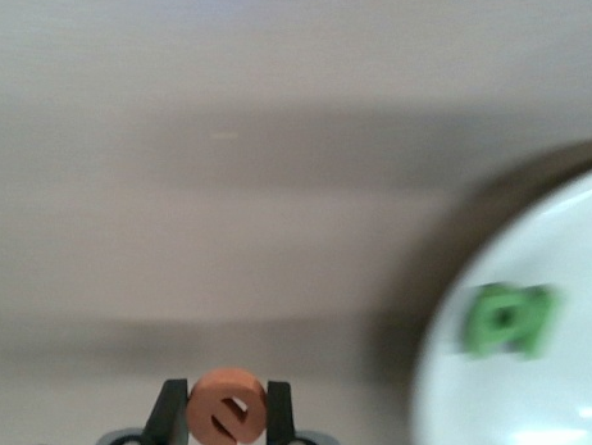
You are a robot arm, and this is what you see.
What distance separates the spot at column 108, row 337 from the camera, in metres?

0.203m

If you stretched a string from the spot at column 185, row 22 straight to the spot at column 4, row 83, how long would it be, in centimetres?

6.8cm

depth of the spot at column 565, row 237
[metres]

0.202m

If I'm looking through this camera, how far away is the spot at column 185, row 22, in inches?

6.7in

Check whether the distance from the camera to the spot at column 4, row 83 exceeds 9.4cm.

yes

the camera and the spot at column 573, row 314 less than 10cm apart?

no

